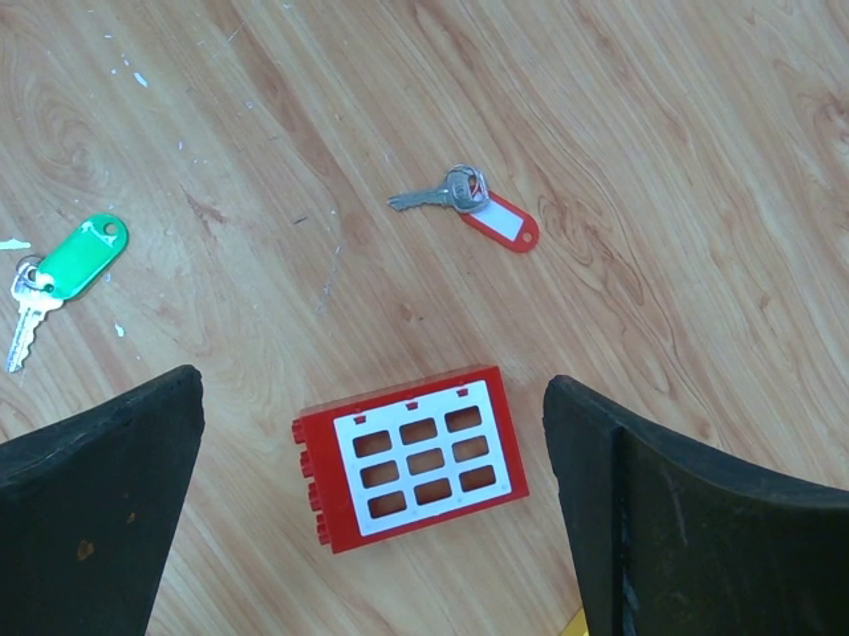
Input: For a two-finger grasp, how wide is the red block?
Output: 2.5 inches
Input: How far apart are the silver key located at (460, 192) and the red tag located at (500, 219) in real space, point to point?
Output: 1.0 inches
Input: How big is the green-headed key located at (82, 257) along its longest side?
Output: 1.9 inches
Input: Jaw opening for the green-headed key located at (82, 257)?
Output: 0.9 inches
